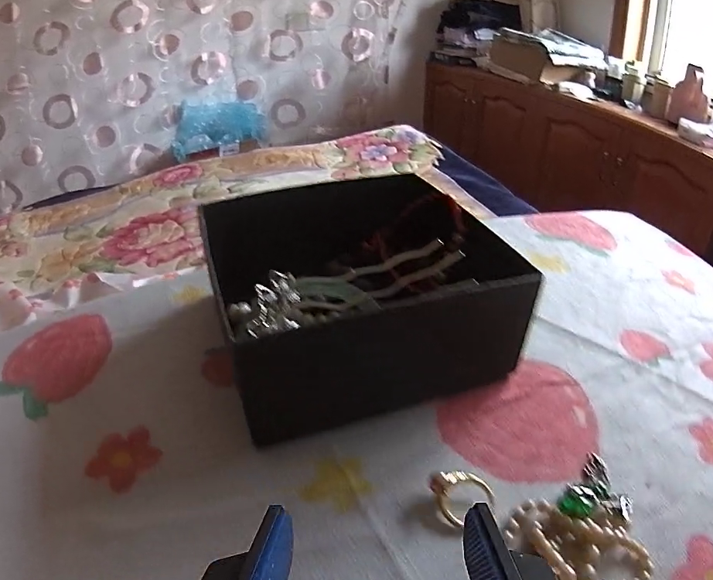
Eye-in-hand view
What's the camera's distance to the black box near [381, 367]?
180 mm
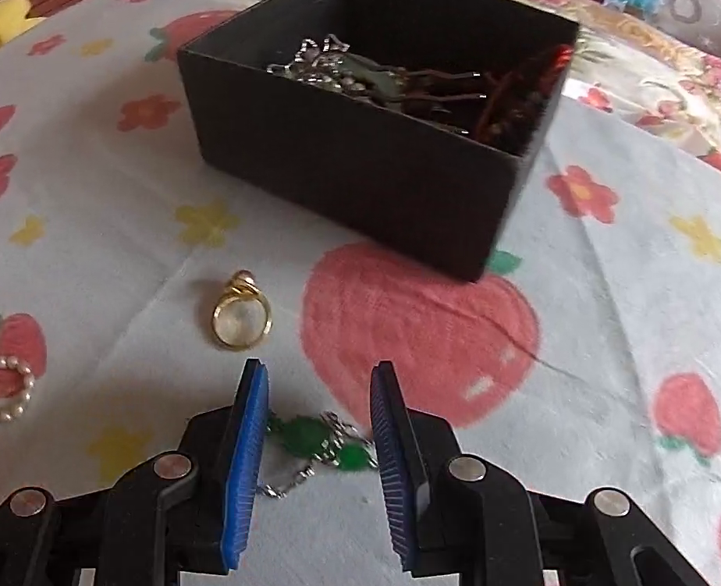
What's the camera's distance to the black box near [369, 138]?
138 mm
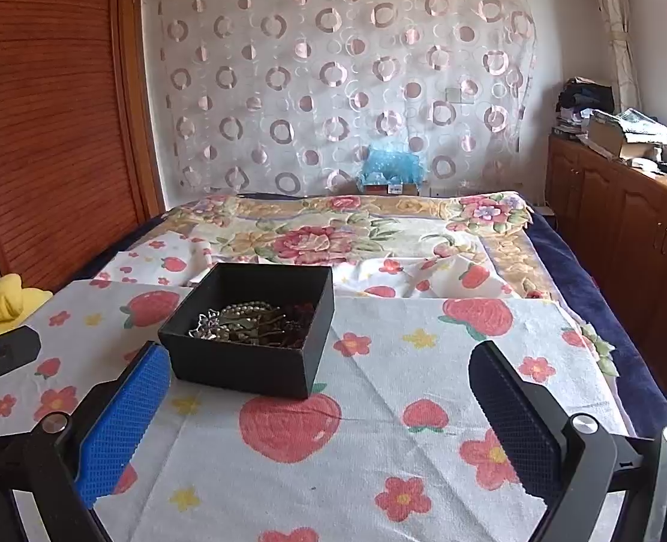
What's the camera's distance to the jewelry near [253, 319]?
370 mm
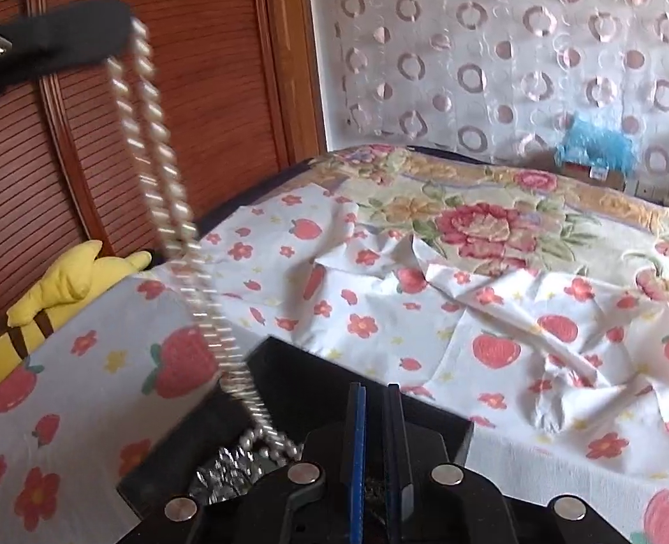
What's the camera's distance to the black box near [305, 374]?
215 mm
